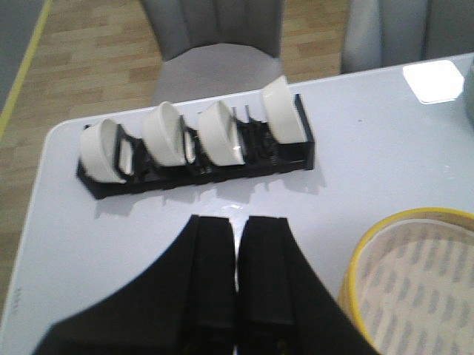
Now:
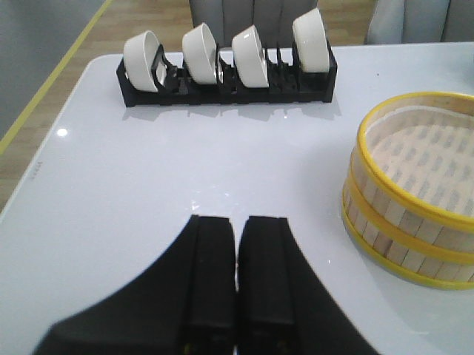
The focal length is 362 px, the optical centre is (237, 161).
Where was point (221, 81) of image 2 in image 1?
[192, 160]
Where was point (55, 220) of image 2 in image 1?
out of view
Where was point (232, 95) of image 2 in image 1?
[206, 174]
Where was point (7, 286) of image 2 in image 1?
out of view
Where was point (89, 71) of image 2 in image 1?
[48, 150]
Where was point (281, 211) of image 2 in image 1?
hidden
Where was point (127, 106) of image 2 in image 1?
[97, 198]
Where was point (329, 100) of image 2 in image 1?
[312, 168]
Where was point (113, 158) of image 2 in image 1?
[90, 279]
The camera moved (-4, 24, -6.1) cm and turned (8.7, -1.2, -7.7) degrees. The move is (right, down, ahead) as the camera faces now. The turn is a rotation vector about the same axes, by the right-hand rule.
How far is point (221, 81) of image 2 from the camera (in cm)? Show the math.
Same point in image 1: (192, 160)
Lens distortion: small
Without the rotation = (192, 160) rotated by (-8.7, 1.2, 7.7) degrees = (196, 210)
Parallax in y = 210 - 81 = 129 px
Pixels from centre = 210 - 161 = 49 px
Depth = (focal length * move down - pixels from centre * move ahead) / parallax = (362 * 24 - 49 * (-6.1)) / 129 = (8688 - (-298.9)) / 129 = 8986.9 / 129 = 69.7 cm
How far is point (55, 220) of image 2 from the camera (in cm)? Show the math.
Same point in image 1: out of view, so can't triangulate
Estimated depth: about 51.5 cm
